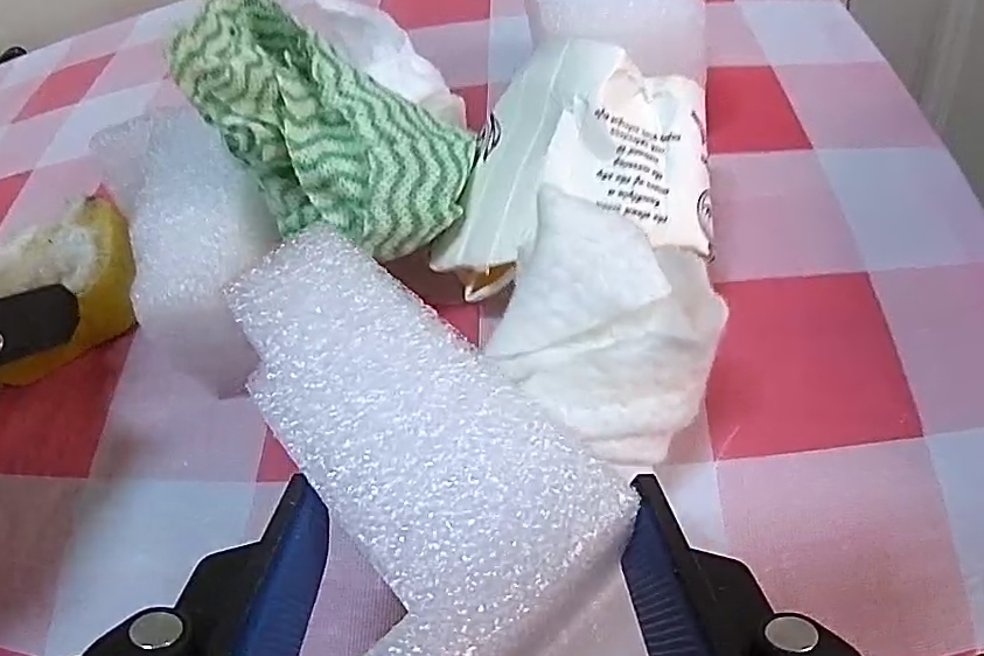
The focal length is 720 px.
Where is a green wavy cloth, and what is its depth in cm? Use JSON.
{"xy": [347, 155], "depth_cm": 16.2}
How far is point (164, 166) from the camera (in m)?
0.188
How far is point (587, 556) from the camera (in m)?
0.096
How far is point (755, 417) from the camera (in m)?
0.166
